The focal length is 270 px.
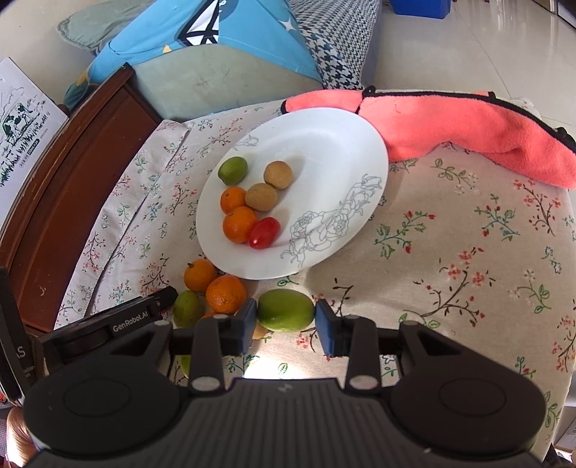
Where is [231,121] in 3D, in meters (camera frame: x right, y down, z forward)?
(-0.084, -0.192, 0.391)

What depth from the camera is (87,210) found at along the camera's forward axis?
34.8 cm

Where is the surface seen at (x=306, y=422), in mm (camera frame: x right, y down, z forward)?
(4, 36, 45)

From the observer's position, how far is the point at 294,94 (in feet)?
1.177

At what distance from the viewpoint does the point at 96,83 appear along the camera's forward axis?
0.395 m

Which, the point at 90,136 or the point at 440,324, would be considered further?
the point at 90,136

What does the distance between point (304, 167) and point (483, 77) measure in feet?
3.156

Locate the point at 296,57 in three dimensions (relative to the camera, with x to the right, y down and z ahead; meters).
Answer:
(0.017, -0.255, 0.305)

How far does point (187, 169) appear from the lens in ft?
1.231

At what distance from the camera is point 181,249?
0.944ft

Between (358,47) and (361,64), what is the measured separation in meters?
0.051

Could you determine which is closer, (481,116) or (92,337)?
(92,337)

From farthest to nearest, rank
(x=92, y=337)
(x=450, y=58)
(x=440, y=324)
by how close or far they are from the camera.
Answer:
(x=450, y=58), (x=440, y=324), (x=92, y=337)

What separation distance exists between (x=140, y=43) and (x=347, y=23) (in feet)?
1.629

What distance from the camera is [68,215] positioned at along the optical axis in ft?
1.043

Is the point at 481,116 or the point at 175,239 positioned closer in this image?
the point at 481,116

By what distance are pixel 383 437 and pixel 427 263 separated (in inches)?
6.57

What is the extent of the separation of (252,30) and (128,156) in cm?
30.4

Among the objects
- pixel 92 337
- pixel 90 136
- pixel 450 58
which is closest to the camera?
pixel 92 337

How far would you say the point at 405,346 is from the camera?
7.3 centimetres

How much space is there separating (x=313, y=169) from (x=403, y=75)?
0.873m

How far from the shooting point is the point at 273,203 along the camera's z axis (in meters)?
0.243

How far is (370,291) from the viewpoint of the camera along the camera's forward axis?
0.187m
